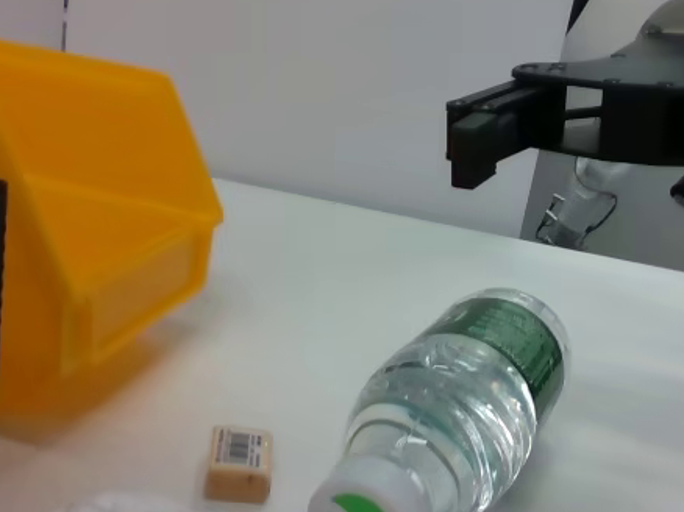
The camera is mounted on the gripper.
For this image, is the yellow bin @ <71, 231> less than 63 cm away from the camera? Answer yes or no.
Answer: Yes
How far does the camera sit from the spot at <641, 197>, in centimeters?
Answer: 219.9 cm
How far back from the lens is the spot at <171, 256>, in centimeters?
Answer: 40.9 cm
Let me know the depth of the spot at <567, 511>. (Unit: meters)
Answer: 0.359 m
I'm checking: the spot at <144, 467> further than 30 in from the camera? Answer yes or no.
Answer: No
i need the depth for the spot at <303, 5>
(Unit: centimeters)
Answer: 76.3 cm
